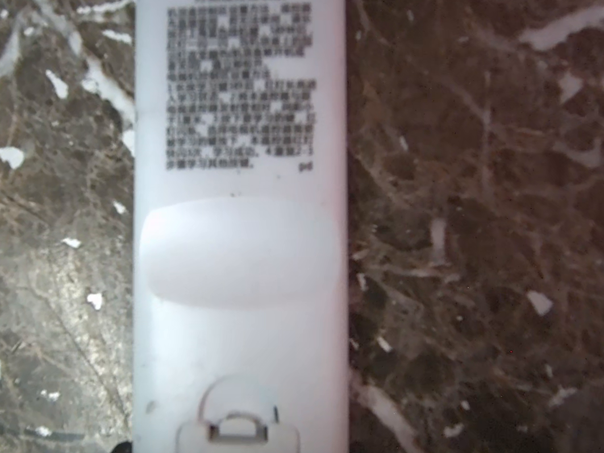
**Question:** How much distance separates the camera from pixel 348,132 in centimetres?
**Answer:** 10.6 cm.

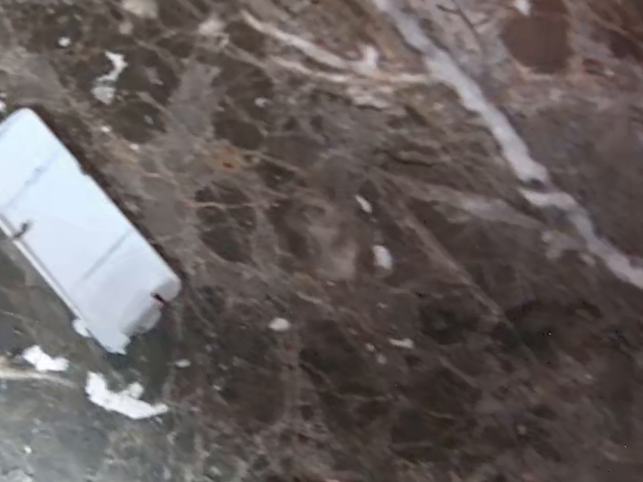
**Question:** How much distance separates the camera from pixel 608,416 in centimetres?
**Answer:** 17.8 cm.

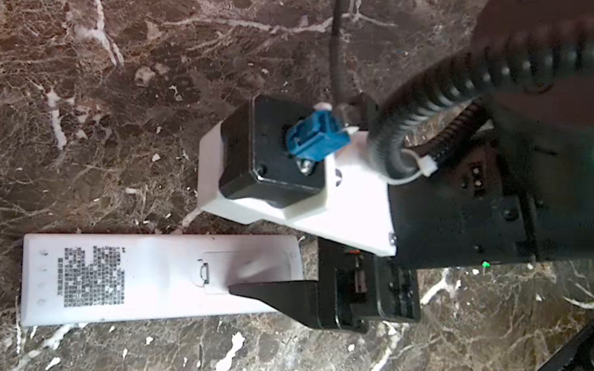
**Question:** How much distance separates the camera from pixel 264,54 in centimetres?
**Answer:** 36.6 cm.

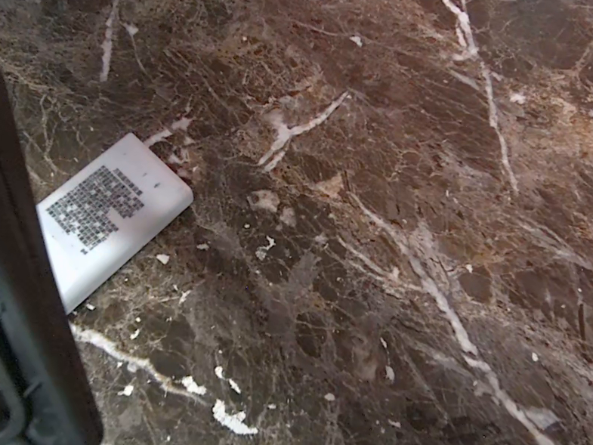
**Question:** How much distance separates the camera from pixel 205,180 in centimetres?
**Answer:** 27.1 cm.

